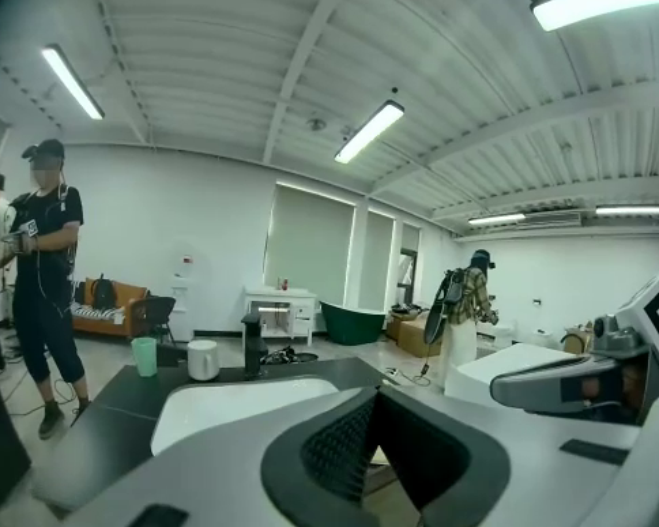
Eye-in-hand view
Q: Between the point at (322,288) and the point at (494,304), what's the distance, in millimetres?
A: Best guess: 4186 mm.
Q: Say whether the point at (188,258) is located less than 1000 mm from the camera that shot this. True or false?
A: false
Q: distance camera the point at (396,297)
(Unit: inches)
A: About 178.8 in.
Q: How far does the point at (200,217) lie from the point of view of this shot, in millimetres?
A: Roughly 2985 mm from the viewpoint.
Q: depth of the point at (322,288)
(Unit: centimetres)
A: Looks like 384.9 cm.
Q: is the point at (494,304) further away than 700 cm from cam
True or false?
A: false
